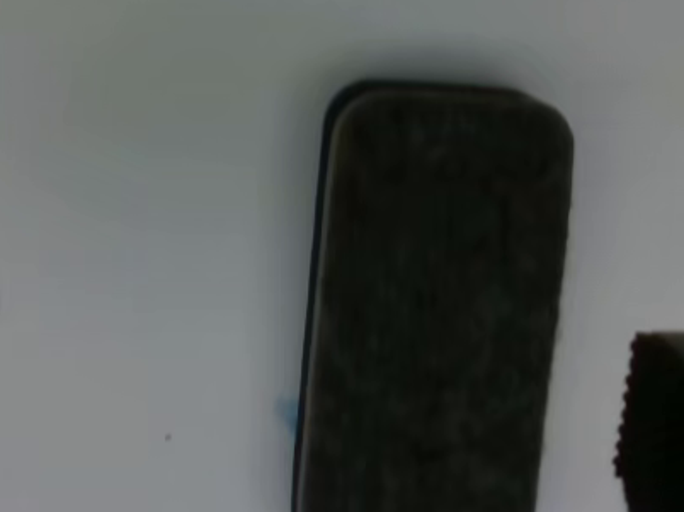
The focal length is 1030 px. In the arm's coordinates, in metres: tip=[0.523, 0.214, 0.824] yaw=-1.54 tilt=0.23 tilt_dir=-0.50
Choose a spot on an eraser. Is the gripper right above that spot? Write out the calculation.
Eraser: pixel (438, 293)
Spot straight below the gripper: (226, 167)
Offset right in the image ≈ 0.042 m
Offset up in the image ≈ -0.023 m
Image right, in the arm's axes = (cos(yaw), sin(yaw)) = (cos(-1.54), sin(-1.54)) = (0.031, -1.000)
Image up, in the arm's axes = (-sin(yaw), cos(yaw)) = (1.000, 0.031)
Move = offset right · image right + offset up · image up = 0.042 · (0.031, -1.000) + (-0.023) · (1.000, 0.031) = (-0.022, -0.043) m
New position = tip + move = (0.523, 0.214) + (-0.022, -0.043) = (0.501, 0.171) m
Length of the move = √((-0.022)² + (-0.043)²) = 0.048 m
Lined up (within 0.02 m)? 0.048 ≥ 0.02, so no
